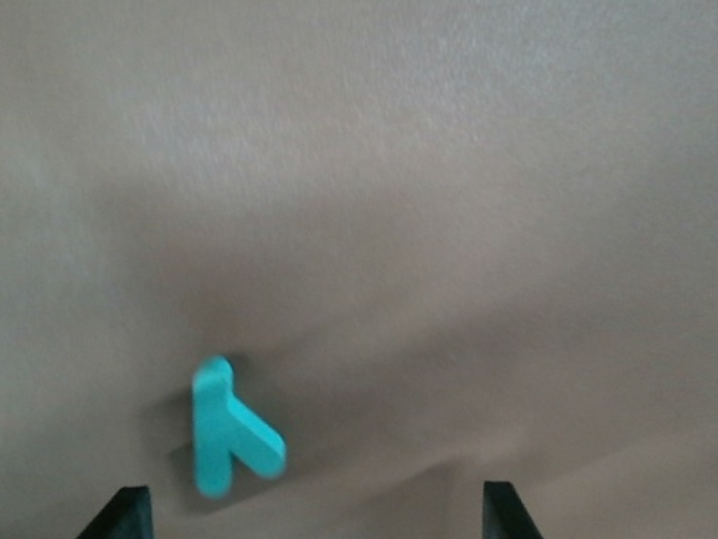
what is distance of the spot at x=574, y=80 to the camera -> Around 145 mm.
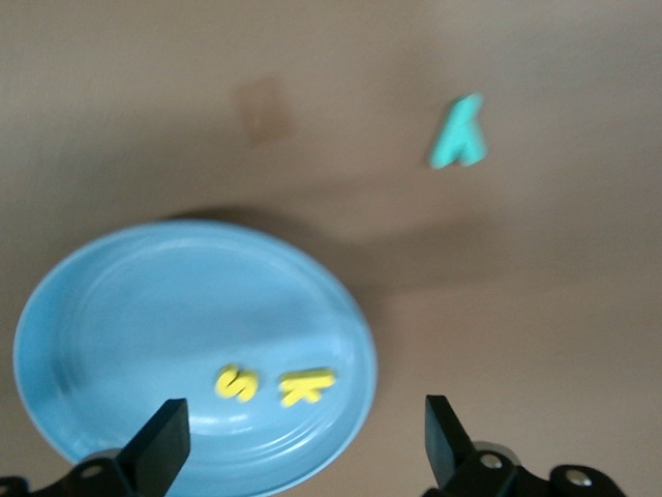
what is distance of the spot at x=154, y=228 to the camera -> Around 190 mm.
